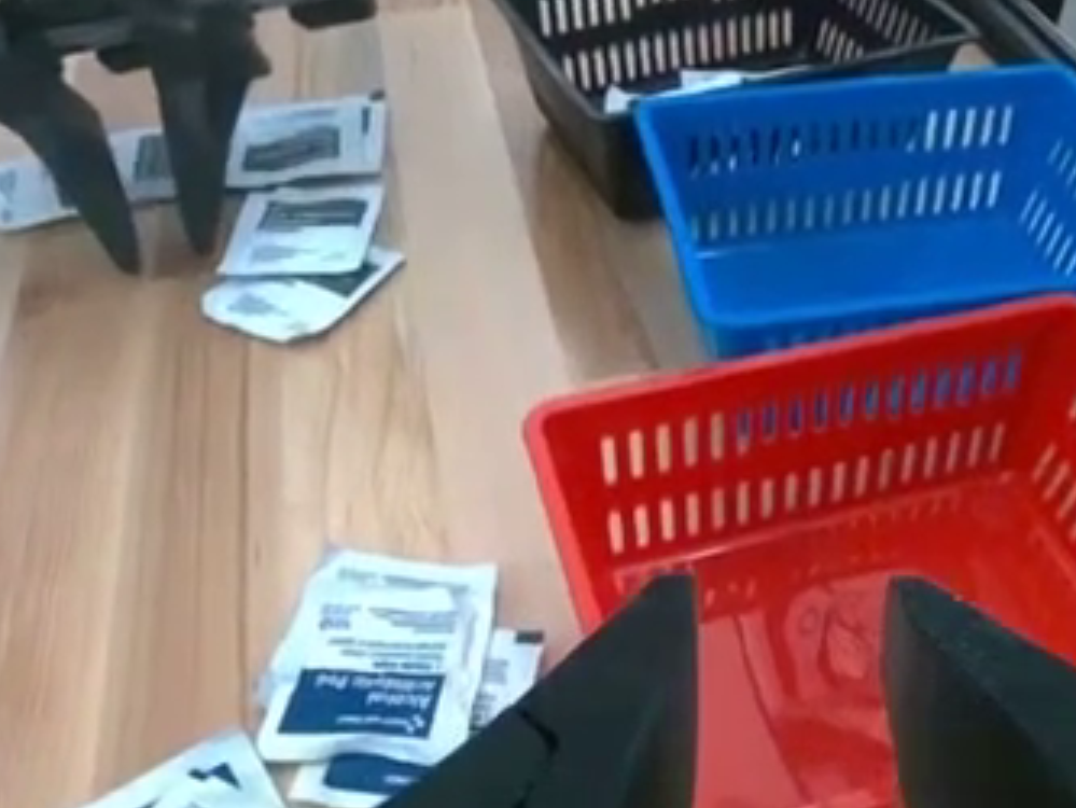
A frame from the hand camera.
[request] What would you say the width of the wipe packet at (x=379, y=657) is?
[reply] 5.1 cm
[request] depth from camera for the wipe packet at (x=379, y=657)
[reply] 25.7 cm
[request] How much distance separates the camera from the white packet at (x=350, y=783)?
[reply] 23.7 cm
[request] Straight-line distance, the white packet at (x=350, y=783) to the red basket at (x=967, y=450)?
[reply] 18.1 cm
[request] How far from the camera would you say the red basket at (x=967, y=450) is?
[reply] 29.4 cm
